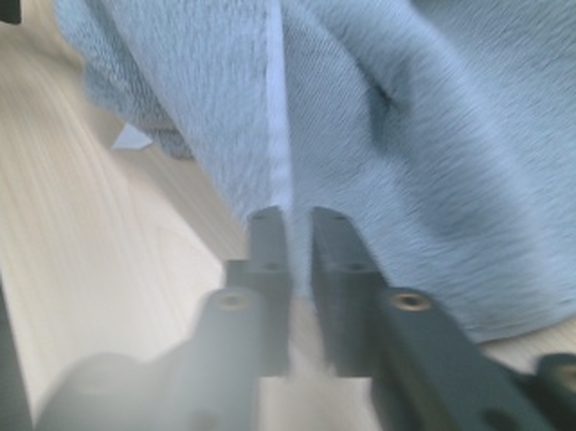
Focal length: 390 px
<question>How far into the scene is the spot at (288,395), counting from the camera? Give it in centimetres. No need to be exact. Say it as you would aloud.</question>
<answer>Thirteen centimetres.</answer>
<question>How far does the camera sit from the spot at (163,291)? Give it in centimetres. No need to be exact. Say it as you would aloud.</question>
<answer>Fifteen centimetres.</answer>
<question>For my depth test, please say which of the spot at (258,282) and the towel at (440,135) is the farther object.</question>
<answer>The towel at (440,135).</answer>
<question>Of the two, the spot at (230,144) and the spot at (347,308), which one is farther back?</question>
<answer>The spot at (230,144).</answer>
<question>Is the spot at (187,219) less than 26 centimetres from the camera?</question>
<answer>Yes.</answer>
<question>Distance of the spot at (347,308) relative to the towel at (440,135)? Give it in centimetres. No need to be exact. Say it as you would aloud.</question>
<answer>Eleven centimetres.</answer>
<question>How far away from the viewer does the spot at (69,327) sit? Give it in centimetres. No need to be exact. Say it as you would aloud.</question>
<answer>Fifteen centimetres.</answer>
